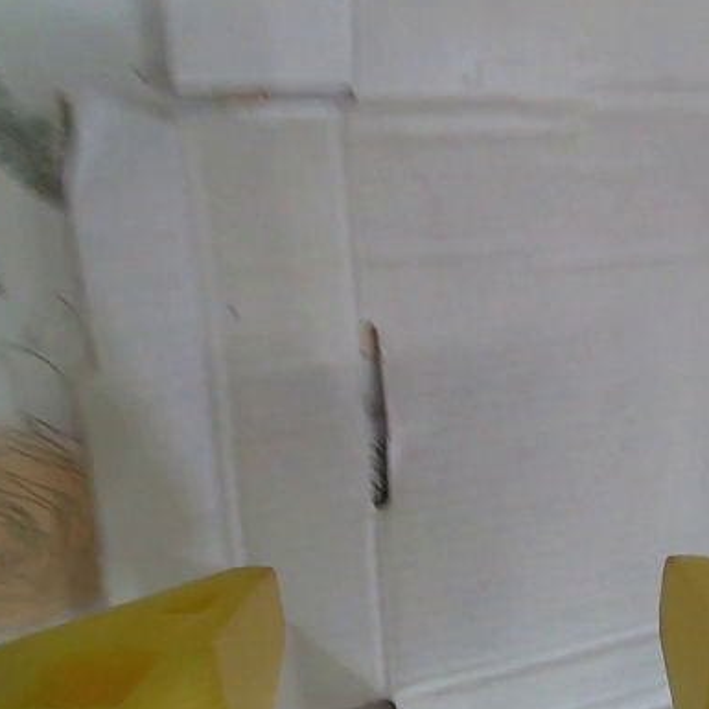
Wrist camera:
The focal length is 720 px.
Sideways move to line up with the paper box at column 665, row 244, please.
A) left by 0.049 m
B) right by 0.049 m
B)
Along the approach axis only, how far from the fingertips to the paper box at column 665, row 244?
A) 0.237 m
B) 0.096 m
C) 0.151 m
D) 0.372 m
B)
